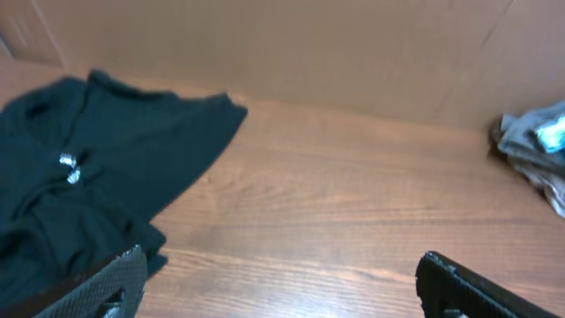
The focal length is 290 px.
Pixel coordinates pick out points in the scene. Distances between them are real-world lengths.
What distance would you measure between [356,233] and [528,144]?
0.392m

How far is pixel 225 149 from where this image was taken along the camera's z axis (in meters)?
0.488

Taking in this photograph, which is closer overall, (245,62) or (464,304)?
(464,304)

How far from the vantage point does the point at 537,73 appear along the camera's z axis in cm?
56.7

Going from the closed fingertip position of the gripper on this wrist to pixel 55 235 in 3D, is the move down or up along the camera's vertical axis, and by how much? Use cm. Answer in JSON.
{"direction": "down", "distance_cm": 3.6}

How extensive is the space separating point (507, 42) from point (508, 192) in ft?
0.903

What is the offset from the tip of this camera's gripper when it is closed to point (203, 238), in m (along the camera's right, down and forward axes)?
(-0.101, 0.066, 0.269)

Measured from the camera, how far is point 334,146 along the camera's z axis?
54.3 centimetres

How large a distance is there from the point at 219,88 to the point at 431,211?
1.539 feet

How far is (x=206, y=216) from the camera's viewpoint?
38.8 cm

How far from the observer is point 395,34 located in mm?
516

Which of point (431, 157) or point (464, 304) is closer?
point (464, 304)

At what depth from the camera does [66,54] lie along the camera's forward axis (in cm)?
56.8

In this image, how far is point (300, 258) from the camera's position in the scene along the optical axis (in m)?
0.366

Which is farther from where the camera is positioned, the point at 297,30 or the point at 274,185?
the point at 297,30

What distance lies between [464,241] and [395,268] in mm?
136

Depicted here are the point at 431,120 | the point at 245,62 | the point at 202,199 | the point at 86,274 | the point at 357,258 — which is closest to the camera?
the point at 86,274

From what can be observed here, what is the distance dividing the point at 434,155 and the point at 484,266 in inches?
9.30

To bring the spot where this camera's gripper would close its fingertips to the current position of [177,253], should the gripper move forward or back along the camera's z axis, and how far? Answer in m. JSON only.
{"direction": "forward", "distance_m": 0.249}

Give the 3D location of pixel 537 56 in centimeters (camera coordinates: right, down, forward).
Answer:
(48.2, -19.7, 54.0)

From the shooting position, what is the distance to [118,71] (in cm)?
59.1

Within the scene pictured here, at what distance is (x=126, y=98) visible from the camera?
0.525m

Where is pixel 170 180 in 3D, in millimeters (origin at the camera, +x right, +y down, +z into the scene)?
(-163, 30, 413)

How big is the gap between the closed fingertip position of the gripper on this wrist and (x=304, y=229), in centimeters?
31.1

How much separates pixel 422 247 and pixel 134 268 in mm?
412

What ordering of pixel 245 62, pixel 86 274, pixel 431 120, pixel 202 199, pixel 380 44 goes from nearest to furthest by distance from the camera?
pixel 86 274 < pixel 202 199 < pixel 380 44 < pixel 245 62 < pixel 431 120

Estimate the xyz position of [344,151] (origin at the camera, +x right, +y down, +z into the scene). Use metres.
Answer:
(0.114, -0.015, 0.535)
